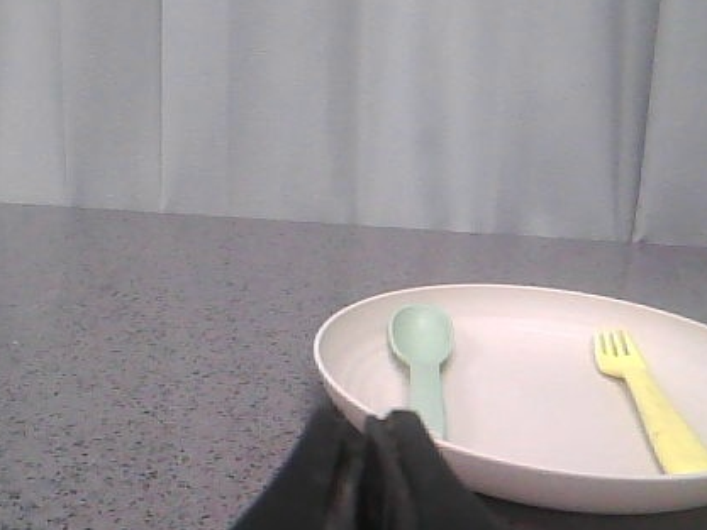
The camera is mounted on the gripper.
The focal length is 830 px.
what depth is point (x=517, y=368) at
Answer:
445mm
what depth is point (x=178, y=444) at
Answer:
358mm
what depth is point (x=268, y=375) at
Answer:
434mm
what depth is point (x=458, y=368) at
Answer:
438mm
